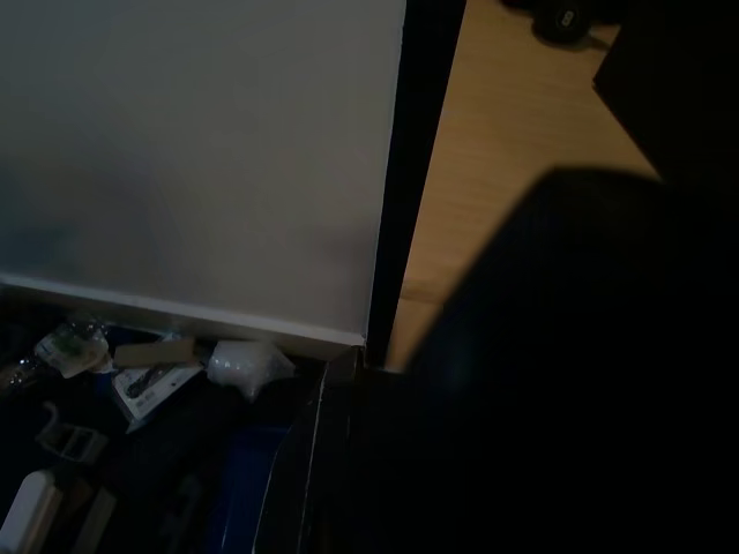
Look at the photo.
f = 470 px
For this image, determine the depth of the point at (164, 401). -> Estimated at 25.0 in.
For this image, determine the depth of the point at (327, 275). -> Estimated at 20.5 in.
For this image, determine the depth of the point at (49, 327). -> Estimated at 25.4 in.
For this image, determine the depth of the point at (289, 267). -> Estimated at 20.5 in.
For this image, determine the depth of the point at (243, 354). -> Estimated at 25.1 in.
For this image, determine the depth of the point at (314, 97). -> Estimated at 13.0 in.
